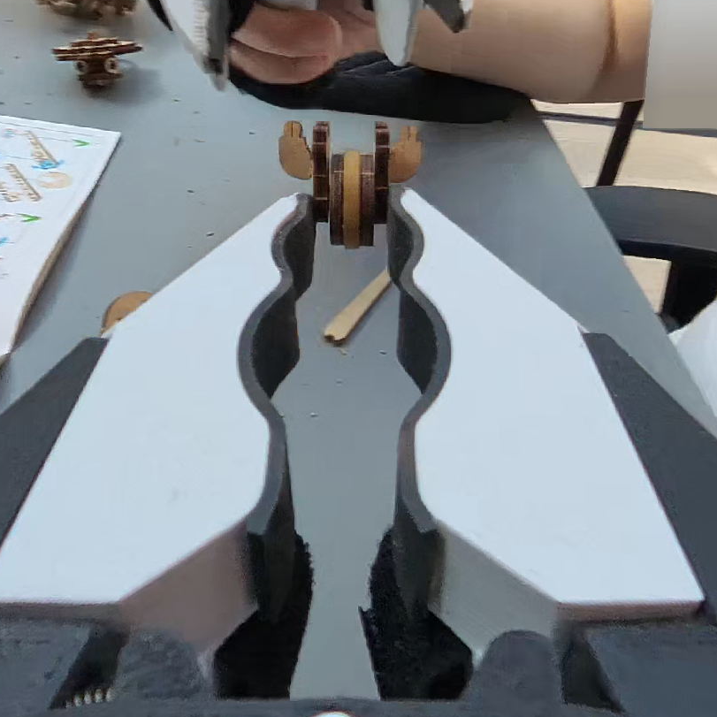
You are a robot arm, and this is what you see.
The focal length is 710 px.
Looking at pixel x=346, y=529 and pixel x=634, y=286, the camera sits closer to pixel x=346, y=529.
A string stretched from pixel x=15, y=492 to pixel x=294, y=54 would measure 22.7 centimeters.
Measured from the camera, the closer of pixel x=229, y=262 and pixel x=486, y=430 is pixel x=486, y=430.
Of pixel x=294, y=54 and pixel x=15, y=492, the one in front from the camera's view is pixel x=15, y=492.
In camera coordinates, pixel x=176, y=415 has a depth of 8.5 centimeters.
